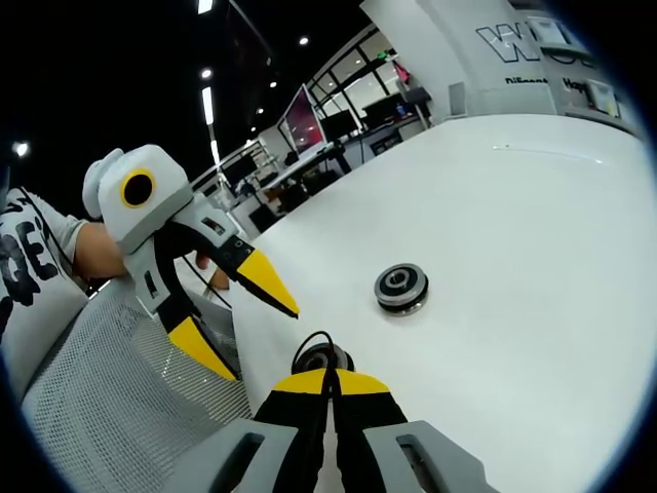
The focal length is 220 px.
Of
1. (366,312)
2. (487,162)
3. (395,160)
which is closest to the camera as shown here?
(366,312)

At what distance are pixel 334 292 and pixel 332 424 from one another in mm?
134

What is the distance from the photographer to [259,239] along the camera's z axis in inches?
22.45

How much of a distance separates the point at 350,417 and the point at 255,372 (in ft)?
0.508

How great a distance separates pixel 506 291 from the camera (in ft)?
0.386

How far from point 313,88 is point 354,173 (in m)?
4.856

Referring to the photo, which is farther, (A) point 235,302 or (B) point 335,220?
(B) point 335,220

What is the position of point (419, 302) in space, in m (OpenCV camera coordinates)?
(0.065, 0.030, 0.149)

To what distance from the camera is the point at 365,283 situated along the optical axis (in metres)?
0.208

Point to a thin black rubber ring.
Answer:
(319,346)

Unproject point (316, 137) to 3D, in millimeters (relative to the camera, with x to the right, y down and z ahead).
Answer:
(-49, -432, 657)

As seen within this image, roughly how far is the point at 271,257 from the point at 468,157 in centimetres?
44.2

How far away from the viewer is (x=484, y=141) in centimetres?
36.8

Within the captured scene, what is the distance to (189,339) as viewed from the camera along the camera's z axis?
3.92 inches

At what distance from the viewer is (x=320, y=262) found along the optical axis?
0.287m

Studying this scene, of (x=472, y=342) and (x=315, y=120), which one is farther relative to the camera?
(x=315, y=120)

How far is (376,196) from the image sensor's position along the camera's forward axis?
381 mm

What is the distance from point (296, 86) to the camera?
3.495 metres
